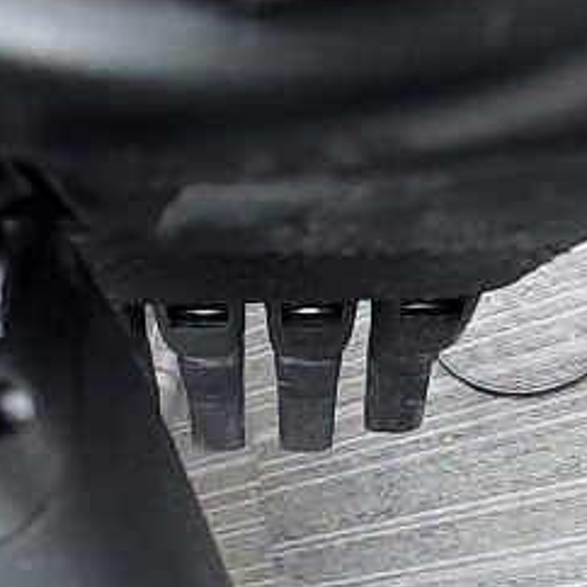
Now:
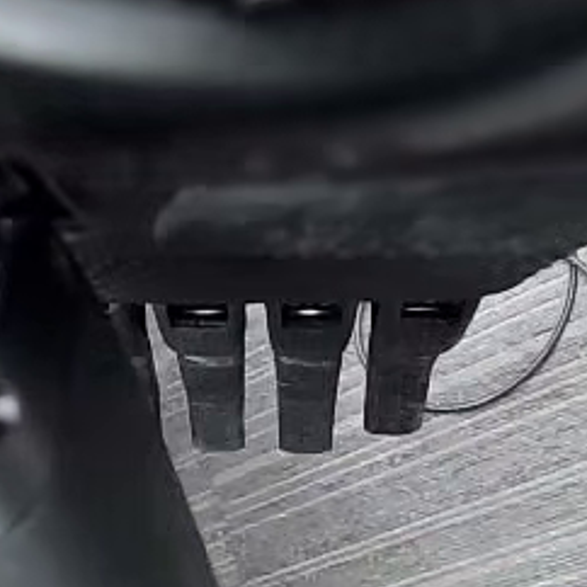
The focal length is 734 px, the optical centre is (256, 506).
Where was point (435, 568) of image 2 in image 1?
[471, 554]
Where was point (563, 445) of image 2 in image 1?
out of view
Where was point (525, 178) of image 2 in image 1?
on the gripper
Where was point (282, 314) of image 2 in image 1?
on the gripper
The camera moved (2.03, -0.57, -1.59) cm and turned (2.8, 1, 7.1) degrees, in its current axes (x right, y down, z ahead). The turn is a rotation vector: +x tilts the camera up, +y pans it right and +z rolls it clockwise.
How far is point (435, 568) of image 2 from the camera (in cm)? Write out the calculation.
Match in image 1: (471, 554)
Lens distortion: small
With the camera's turn undone = (471, 554) rotated by (-2.8, -1, -7.1) degrees = (464, 564)
Parallax in x = 464 - 435 = 29 px
Pixels from centre = 464 - 256 = 208 px
Depth = (focal length * move right - pixels from centre * move ahead) / parallax = (734 * 2.03 - 208 * (-1.59)) / 29 = (1490.02 - (-330.72)) / 29 = 1820.74 / 29 = 62.8 cm
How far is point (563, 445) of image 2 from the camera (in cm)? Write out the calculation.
Match in image 1: out of view, so can't triangulate
Depth by eye ≈ 58.3 cm
